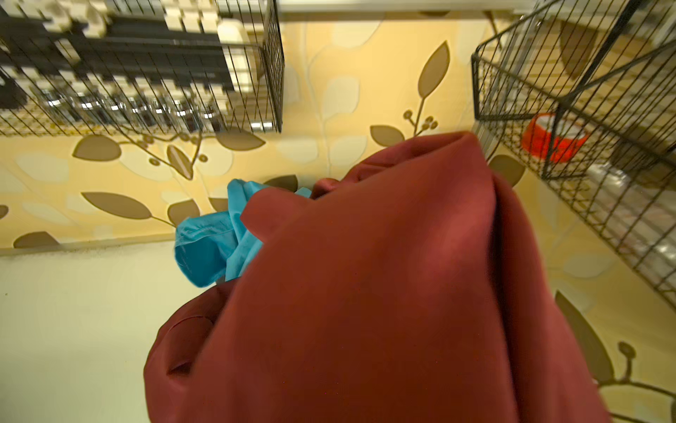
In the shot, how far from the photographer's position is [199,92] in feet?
0.802

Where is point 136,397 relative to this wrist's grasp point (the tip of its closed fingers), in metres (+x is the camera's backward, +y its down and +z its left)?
(-0.256, 0.216, 0.305)

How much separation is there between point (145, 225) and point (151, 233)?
21mm

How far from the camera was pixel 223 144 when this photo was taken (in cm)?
43.9

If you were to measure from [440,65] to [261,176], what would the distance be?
1.272 ft

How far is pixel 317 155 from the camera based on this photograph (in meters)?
0.483

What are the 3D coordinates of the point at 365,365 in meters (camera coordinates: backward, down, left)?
(-0.069, 0.044, -0.007)

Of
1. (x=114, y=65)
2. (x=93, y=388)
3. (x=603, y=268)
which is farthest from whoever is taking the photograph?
(x=93, y=388)

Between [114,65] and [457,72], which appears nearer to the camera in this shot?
[114,65]

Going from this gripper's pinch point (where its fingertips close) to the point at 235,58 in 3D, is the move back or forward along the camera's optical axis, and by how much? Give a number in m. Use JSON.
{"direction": "forward", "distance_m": 0.141}

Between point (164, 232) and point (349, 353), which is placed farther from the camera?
point (164, 232)

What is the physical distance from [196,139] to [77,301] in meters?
0.364

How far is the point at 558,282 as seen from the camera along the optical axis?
0.365 meters

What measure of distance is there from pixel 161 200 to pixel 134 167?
0.080m

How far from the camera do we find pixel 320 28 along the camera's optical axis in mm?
342

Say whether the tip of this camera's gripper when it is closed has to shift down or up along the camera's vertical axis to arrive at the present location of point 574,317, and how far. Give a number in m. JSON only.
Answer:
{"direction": "down", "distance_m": 0.103}

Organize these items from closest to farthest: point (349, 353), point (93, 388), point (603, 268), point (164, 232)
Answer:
point (349, 353) → point (603, 268) → point (93, 388) → point (164, 232)

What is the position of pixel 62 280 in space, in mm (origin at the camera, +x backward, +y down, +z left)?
(-467, 139, 557)

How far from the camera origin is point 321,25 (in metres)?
0.340

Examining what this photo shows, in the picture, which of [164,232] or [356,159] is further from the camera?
[164,232]

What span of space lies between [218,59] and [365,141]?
297 mm

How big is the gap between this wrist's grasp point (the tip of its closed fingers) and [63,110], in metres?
0.340

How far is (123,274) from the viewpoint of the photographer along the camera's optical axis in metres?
0.480

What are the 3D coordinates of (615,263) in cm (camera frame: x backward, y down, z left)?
(-29.0, 6.6, -33.4)

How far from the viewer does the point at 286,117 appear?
428 millimetres

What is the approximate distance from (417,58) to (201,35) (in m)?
0.317

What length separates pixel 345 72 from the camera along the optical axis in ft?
1.268
